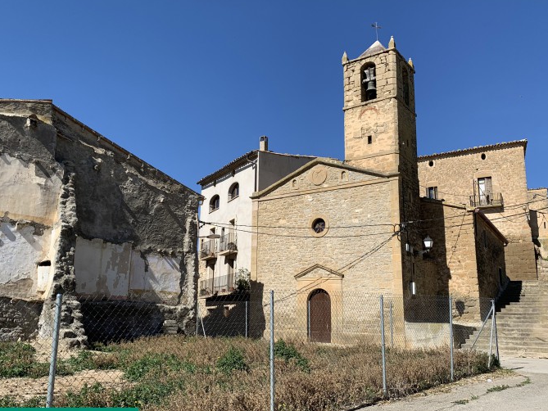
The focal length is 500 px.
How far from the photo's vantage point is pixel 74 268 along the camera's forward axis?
582 inches

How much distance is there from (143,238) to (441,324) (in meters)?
10.6

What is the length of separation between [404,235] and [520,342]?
18.8 feet

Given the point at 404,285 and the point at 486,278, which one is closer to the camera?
the point at 404,285

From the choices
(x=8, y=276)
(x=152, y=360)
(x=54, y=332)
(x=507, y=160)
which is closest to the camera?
(x=54, y=332)

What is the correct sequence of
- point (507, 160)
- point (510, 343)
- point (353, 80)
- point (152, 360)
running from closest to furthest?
point (152, 360)
point (510, 343)
point (353, 80)
point (507, 160)

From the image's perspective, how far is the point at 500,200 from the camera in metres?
31.6

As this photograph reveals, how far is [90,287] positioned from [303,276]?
8.90 metres

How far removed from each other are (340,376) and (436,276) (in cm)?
1565

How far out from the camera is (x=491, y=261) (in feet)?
83.6

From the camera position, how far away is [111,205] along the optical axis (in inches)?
673

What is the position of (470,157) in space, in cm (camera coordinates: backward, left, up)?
(-3301, -1306, 318)

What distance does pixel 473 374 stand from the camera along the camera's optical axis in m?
11.0

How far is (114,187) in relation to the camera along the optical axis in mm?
17341

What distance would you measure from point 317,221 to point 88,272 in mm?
9842

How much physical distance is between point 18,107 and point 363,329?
14.2m

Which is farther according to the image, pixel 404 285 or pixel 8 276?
pixel 404 285

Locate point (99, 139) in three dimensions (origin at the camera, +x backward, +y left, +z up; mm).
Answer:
(-17616, 6202, 2342)

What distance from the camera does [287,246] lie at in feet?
72.1

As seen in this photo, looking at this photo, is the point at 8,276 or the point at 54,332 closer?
the point at 54,332

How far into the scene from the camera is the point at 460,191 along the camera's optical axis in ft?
108

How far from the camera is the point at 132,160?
59.9 ft

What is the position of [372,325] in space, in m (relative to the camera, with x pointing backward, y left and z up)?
(-18.72, -3.71, -4.54)
